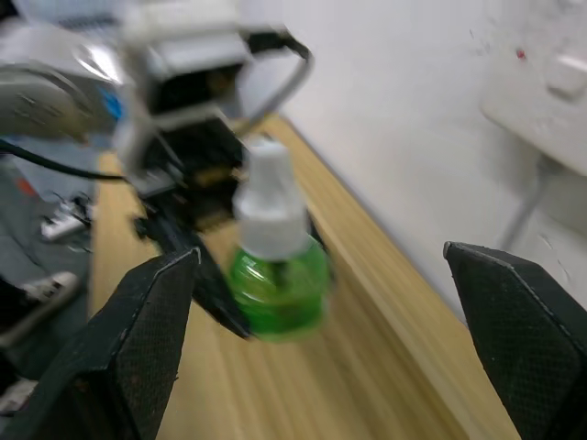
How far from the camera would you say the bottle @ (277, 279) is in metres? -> Close to 0.145 m.
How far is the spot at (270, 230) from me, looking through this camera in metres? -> That's 0.136 m.
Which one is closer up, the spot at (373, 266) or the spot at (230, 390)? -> The closer one is the spot at (230, 390).
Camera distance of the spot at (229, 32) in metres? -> I'd say 0.137 m.
